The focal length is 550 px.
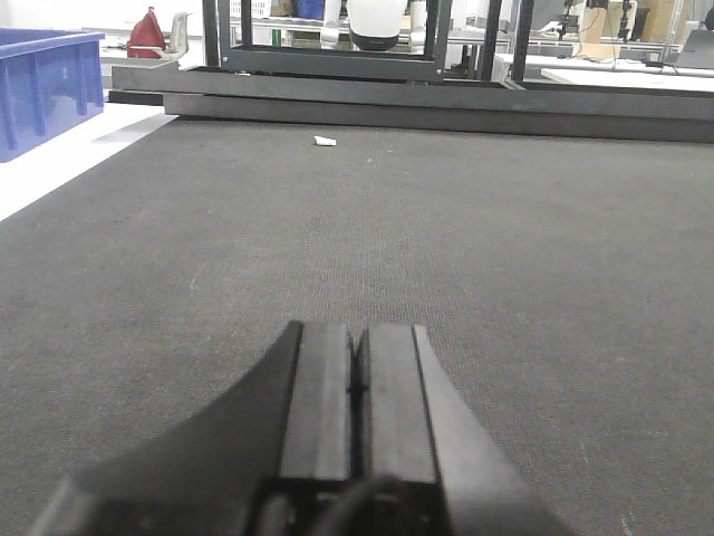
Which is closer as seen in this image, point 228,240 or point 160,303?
point 160,303

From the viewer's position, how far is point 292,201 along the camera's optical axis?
0.633 meters

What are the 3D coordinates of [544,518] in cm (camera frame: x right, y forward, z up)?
(2.3, 6.5, -3.2)

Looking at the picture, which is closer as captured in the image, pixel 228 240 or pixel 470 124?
pixel 228 240

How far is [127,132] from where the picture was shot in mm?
1052

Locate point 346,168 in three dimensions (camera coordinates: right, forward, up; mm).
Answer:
(3, 765, 105)

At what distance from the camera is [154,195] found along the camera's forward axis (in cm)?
63.1

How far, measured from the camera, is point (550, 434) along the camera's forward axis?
0.304 metres

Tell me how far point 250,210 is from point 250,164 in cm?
18.2

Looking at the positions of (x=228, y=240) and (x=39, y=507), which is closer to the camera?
(x=39, y=507)

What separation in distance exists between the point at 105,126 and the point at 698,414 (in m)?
1.080

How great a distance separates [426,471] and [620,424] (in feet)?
0.949

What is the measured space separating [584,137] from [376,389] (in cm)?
103.5

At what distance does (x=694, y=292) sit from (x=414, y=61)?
1.310 meters

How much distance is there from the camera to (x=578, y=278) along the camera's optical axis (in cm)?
48.3

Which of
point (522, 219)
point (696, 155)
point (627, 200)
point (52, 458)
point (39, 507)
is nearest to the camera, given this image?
point (39, 507)

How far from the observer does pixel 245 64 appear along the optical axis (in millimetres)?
1649

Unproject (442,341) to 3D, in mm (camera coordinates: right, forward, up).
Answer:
(68, 382, -67)

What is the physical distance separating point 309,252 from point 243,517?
1.469 feet

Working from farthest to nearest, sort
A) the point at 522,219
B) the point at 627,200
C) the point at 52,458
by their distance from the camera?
1. the point at 627,200
2. the point at 522,219
3. the point at 52,458

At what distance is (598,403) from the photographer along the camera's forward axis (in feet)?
1.081

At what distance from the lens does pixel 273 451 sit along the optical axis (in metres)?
0.073

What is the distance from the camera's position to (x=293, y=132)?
950mm
